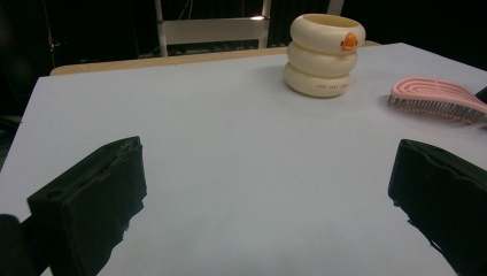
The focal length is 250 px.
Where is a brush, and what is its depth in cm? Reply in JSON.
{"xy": [437, 98], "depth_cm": 33.4}
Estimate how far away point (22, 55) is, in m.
1.122
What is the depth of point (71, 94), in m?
0.334
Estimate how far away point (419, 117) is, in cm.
34.7
